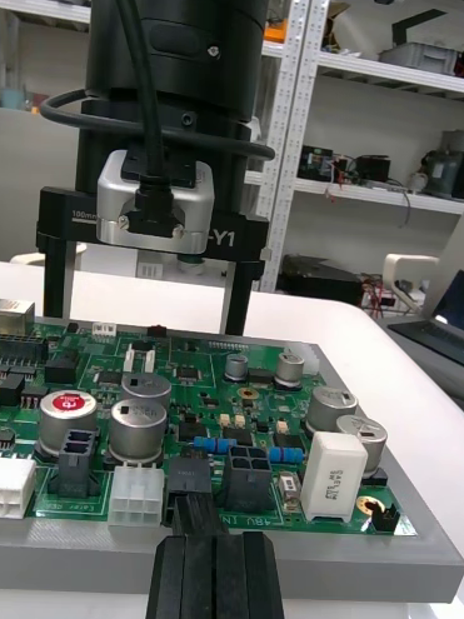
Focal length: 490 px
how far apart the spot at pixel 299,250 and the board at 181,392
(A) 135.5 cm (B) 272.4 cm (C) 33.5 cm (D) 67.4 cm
B
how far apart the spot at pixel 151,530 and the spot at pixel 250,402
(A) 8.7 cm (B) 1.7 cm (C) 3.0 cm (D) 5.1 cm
A
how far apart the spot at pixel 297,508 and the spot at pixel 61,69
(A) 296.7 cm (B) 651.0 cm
A
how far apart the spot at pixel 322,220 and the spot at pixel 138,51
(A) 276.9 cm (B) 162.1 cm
A
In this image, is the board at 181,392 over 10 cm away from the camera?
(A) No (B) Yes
B
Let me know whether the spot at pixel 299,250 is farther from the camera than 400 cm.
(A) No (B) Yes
A
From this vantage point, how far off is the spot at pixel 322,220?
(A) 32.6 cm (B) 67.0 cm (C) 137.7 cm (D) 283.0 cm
D
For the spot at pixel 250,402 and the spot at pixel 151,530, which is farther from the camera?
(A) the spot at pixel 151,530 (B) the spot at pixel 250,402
B
